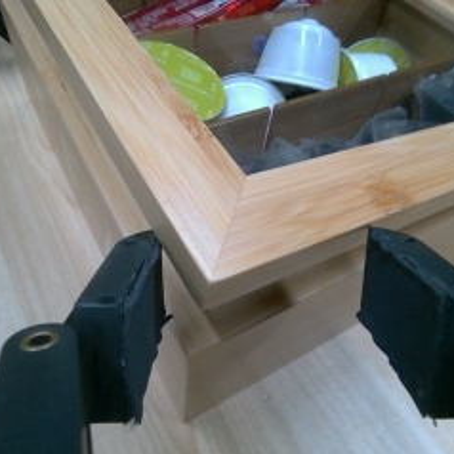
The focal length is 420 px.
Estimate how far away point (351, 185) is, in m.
0.10
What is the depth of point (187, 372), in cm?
10.0
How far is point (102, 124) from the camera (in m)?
0.11
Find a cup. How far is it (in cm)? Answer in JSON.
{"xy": [304, 46], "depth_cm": 21.3}
